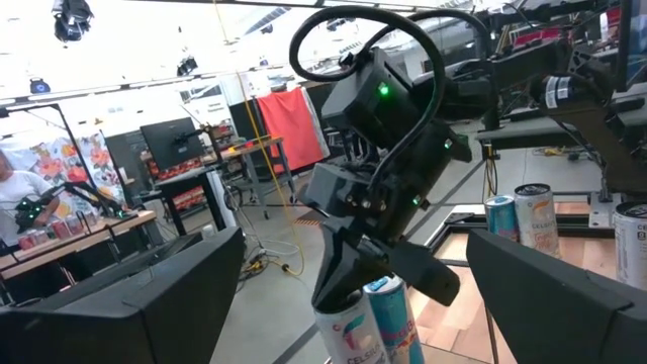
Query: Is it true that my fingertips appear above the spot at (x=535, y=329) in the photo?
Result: yes
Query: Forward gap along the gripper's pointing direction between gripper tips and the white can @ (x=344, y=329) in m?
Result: 0.152
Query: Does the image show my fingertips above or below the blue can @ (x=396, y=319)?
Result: above
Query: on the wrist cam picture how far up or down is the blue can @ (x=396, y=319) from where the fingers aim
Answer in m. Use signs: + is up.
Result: -0.205
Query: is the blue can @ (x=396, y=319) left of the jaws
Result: no
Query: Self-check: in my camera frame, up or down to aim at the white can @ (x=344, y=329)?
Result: down
